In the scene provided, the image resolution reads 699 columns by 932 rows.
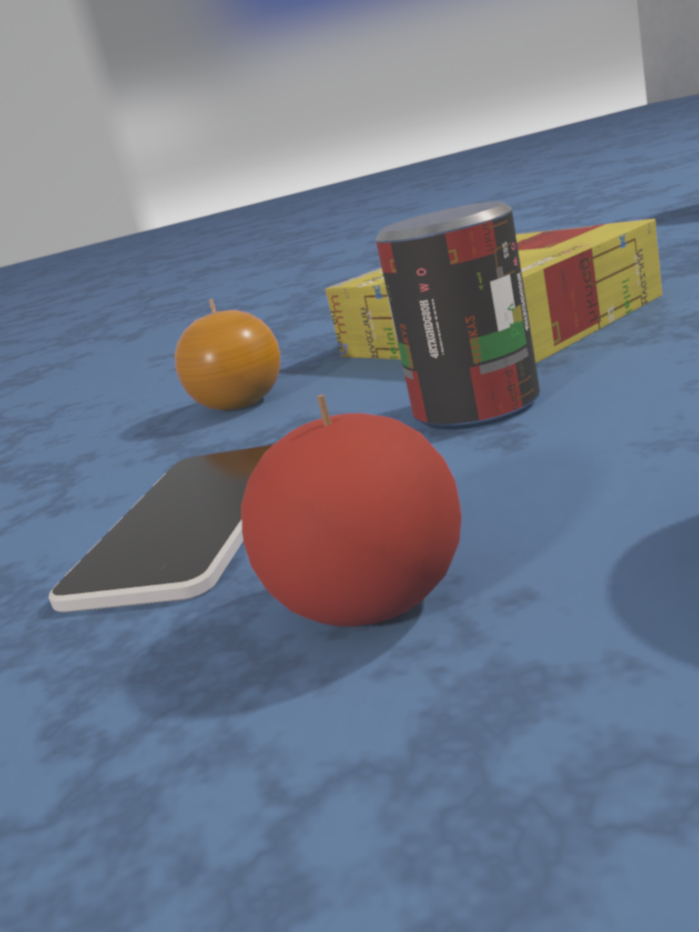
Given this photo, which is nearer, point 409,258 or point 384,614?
point 384,614

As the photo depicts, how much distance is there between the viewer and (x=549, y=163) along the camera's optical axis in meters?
2.238

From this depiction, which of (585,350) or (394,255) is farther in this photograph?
(585,350)

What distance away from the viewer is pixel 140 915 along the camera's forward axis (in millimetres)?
197

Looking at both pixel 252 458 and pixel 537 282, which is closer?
pixel 252 458

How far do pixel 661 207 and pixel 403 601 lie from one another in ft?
3.051

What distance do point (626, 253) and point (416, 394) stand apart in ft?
0.760

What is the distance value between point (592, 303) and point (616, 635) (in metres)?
0.367

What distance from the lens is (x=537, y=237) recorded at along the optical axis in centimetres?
65.7

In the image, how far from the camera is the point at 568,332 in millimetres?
557

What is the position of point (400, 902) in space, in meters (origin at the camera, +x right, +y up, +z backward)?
(0.011, -0.096, -0.184)

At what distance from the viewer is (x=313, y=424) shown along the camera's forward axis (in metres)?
0.285

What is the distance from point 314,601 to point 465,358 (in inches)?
8.26

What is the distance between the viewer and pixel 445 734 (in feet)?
0.757

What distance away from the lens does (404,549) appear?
0.260 meters

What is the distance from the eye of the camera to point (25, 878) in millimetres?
216

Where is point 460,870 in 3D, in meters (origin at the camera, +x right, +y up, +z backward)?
(0.025, -0.091, -0.188)
